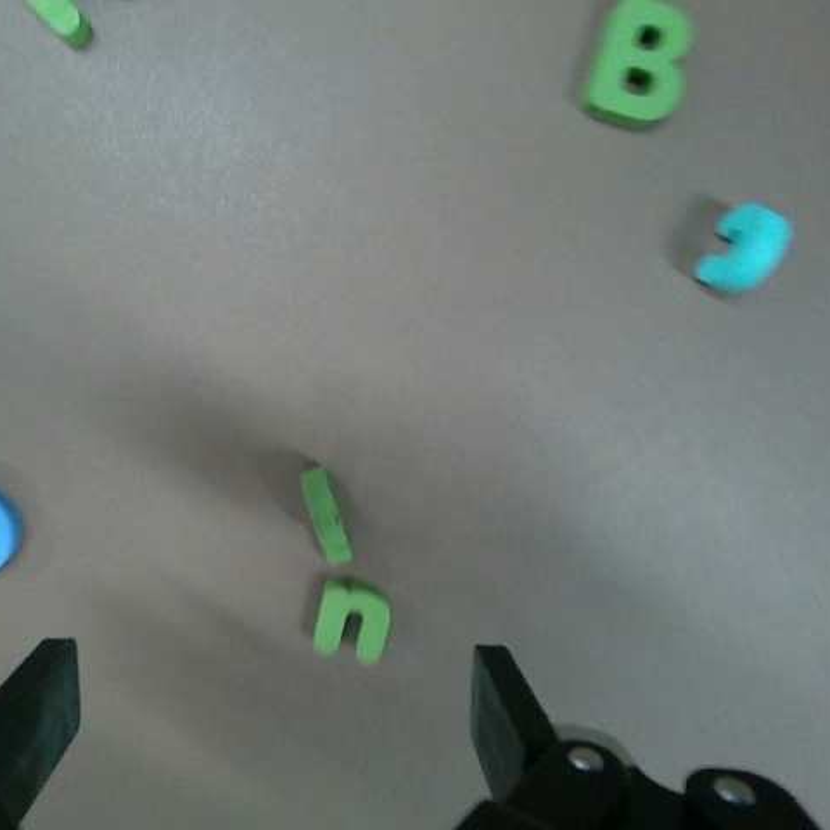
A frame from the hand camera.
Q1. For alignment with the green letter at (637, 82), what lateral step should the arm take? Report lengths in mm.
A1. right by 109

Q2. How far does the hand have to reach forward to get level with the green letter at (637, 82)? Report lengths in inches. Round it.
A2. 2

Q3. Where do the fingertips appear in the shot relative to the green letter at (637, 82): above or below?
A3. below

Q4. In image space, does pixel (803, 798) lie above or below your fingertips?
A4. below

